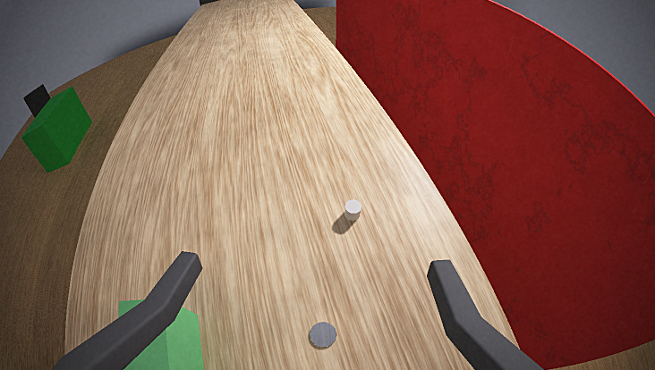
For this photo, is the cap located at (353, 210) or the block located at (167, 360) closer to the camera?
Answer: block
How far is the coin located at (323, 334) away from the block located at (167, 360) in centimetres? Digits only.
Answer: 13.0
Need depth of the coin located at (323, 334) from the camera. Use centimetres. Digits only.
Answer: 20.3
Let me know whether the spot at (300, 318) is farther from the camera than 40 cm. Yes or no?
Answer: No
